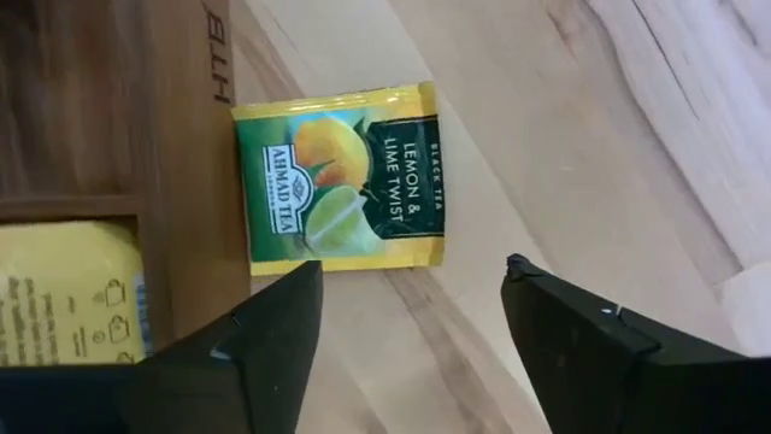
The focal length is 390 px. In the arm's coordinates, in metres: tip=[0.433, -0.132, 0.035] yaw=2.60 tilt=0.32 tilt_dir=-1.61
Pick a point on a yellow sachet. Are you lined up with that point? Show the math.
Yellow sachet: at (60, 289)
Where the gripper would land: (427, 254)
Error right in the picture ≈ -0.088 m
Error up in the picture ≈ -0.001 m
Picture right, in the arm's axes = (cos(yaw), sin(yaw)) = (cos(2.60), sin(2.60)) = (-0.857, 0.516)
Picture up, in the arm's axes = (-sin(yaw), cos(yaw)) = (-0.516, -0.857)
Move = error right × picture right + error up × picture up = -0.088 × (-0.857, 0.516) + (-0.001) × (-0.516, -0.857) = (0.076, -0.045) m
Goal = tip + move = (0.433, -0.132) + (0.076, -0.045) = (0.509, -0.177) m
Length of the move = √(0.076² + (-0.045)²) = 0.088 m
Lined up (within 0.02 m)? 0.088 ≥ 0.02, so no
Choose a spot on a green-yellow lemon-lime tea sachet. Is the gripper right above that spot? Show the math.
Green-yellow lemon-lime tea sachet: at (337, 181)
Where the gripper would land: (427, 254)
Error right in the picture ≈ -0.034 m
Error up in the picture ≈ 0.027 m
Picture right, in the arm's axes = (cos(yaw), sin(yaw)) = (cos(2.60), sin(2.60)) = (-0.857, 0.516)
Picture up, in the arm's axes = (-sin(yaw), cos(yaw)) = (-0.516, -0.857)
Move = error right × picture right + error up × picture up = -0.034 × (-0.857, 0.516) + 0.027 × (-0.516, -0.857) = (0.015, -0.041) m
Goal = tip + move = (0.433, -0.132) + (0.015, -0.041) = (0.448, -0.173) m
Length of the move = √(0.015² + (-0.041)²) = 0.044 m
Lined up (within 0.02 m)? 0.044 ≥ 0.02, so no
